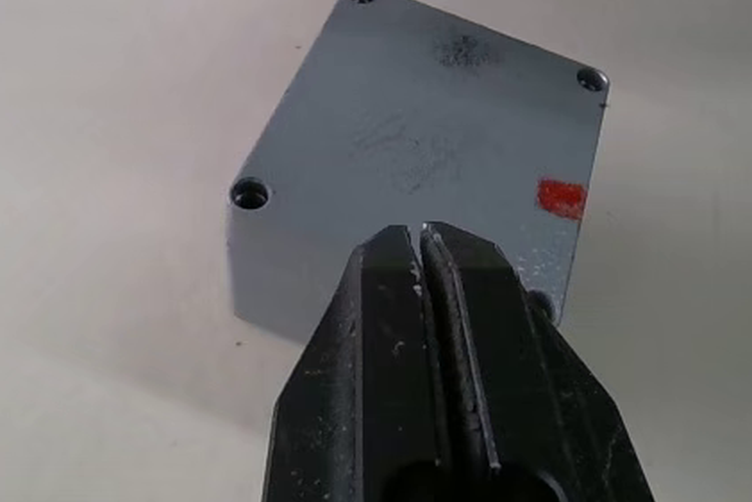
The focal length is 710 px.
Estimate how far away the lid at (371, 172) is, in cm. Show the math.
Actual size ≈ 7.1 cm
Opposite edges: (254, 148), (581, 215)
Apparent size = √((581 - 254)² + (215 - 148)²) = 334 px
Distance from the camera = focal length × actual size / apparent size = 710 × 7.1 / 334 = 15.1 cm
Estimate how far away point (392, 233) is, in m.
0.091
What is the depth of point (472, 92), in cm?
16.5
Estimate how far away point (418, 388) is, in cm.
6.3
